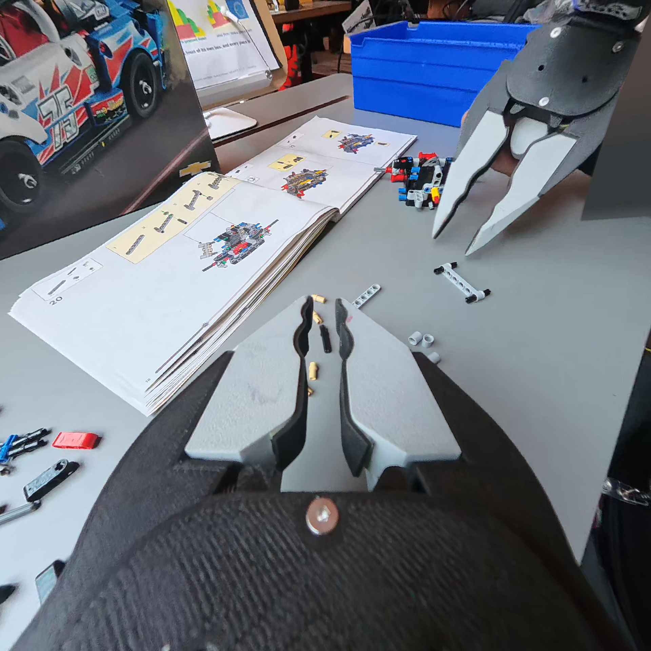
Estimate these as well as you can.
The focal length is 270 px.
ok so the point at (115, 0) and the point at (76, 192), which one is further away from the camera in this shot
The point at (76, 192).
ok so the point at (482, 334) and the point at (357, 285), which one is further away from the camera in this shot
The point at (357, 285).
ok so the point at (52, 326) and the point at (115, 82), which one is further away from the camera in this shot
The point at (115, 82).
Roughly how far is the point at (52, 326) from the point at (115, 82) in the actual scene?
245 mm.
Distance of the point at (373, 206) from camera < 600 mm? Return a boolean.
True
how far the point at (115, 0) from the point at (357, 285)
328 mm.
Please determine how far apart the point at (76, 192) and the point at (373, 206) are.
329 mm.
